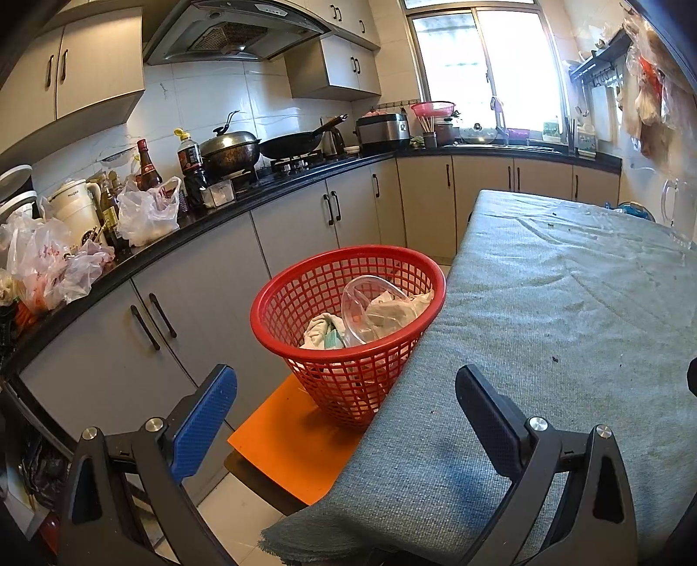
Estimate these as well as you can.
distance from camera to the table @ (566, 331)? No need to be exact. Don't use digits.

Seven inches

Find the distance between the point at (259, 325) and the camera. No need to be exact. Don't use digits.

Ten inches

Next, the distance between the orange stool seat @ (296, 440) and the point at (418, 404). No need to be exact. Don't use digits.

Ten inches

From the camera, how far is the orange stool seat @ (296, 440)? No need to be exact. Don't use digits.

Thirteen inches

